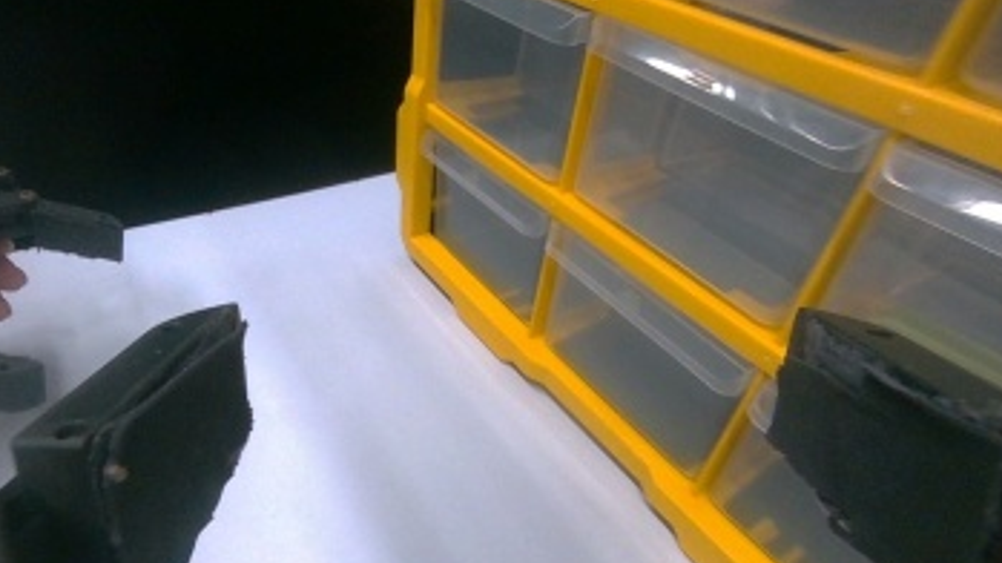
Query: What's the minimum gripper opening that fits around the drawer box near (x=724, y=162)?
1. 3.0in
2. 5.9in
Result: 1
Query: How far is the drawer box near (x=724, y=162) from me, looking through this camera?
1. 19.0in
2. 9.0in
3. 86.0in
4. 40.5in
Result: 2
